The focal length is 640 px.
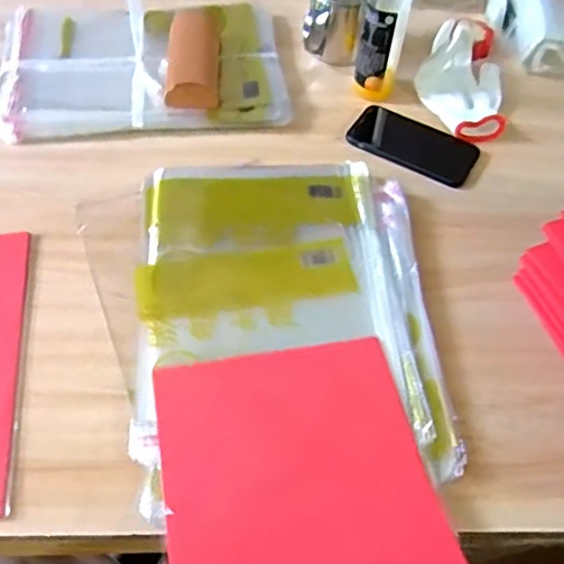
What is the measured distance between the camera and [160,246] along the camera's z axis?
0.645m

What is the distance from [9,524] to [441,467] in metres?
0.343

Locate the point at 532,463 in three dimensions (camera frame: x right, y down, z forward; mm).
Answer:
(214, 155, 542)

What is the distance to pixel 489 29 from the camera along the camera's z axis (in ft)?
2.895

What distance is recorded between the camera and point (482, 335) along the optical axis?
613 mm

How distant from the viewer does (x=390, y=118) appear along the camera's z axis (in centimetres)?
86.1

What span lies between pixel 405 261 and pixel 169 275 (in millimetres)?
232

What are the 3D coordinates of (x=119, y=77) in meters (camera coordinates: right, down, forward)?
(-0.197, -0.247, 0.792)

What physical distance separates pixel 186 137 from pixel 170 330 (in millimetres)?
284

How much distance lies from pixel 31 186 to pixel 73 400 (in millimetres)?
264

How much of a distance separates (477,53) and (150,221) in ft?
1.660

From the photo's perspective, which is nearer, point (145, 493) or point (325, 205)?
point (145, 493)

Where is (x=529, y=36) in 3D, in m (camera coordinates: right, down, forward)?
(0.321, -0.317, 0.844)

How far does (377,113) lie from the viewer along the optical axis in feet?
2.819

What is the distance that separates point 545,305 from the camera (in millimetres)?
623

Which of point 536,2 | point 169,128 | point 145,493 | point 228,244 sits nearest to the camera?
point 145,493

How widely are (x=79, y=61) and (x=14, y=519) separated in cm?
55.7

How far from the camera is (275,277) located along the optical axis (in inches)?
24.86

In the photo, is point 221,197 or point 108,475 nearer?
point 108,475

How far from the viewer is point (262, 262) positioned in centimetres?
64.1

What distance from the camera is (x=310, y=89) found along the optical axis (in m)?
0.844

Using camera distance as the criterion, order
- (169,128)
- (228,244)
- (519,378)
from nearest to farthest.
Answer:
(519,378)
(228,244)
(169,128)

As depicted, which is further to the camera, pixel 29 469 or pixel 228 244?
pixel 228 244
